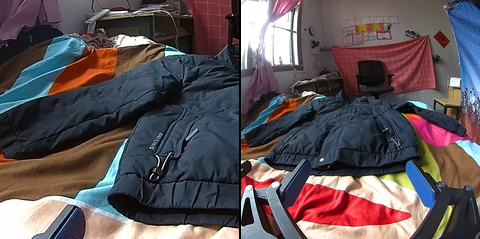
The estimated distance from the surface at 210,62 to the surface at 174,200 is 56.4 centimetres.
Behind the surface at 14,208, at a greater camera distance, sits the surface at 210,62, by 45.5 centimetres.
The surface at 174,200 sits 26.4 centimetres from the camera.
